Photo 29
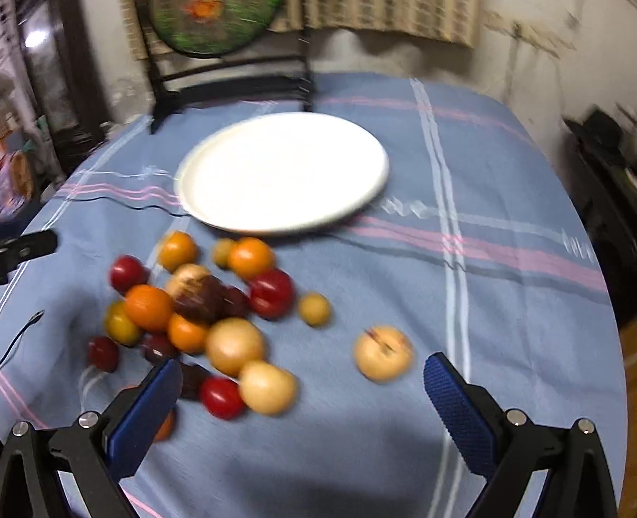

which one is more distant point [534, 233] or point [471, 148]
point [471, 148]

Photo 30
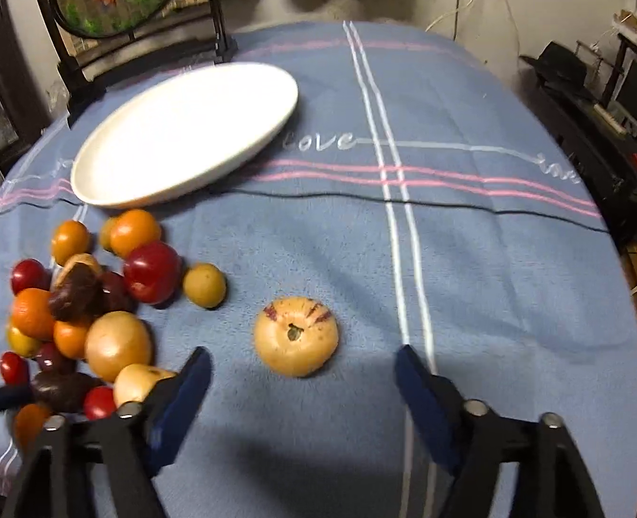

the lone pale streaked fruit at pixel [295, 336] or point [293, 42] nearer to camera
lone pale streaked fruit at pixel [295, 336]

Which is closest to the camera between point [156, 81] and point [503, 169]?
point [503, 169]

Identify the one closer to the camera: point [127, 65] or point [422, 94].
point [422, 94]

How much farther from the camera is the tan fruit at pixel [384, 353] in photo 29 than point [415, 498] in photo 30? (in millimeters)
90

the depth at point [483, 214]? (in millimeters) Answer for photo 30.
189

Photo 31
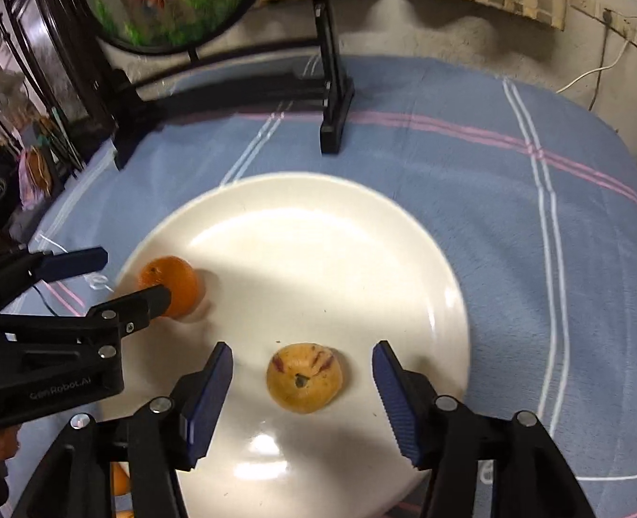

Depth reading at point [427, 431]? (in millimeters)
66

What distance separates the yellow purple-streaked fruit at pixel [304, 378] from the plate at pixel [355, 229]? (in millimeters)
108

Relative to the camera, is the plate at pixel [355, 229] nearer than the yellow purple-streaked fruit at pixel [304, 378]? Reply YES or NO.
NO

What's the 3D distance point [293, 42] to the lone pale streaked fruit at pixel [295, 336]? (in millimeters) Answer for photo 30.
501

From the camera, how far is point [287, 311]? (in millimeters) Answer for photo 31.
193

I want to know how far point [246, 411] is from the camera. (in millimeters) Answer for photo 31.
161

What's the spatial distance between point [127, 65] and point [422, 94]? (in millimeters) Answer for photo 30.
535

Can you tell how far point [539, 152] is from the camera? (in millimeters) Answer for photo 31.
223

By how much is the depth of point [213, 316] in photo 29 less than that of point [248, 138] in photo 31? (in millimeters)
117

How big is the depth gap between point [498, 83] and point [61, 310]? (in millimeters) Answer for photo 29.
583

